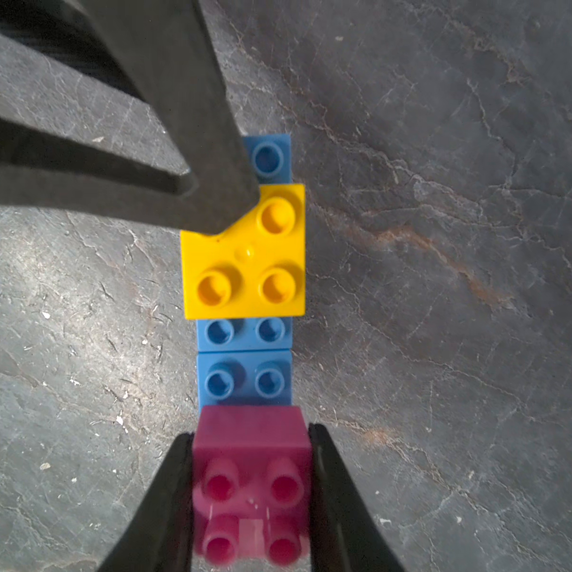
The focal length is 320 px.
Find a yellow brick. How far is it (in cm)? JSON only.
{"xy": [242, 269], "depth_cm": 8.4}
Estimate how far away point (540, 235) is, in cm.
17.9
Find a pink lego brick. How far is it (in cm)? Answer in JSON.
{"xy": [252, 445], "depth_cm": 8.6}
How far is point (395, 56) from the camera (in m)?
0.165
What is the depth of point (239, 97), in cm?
16.7
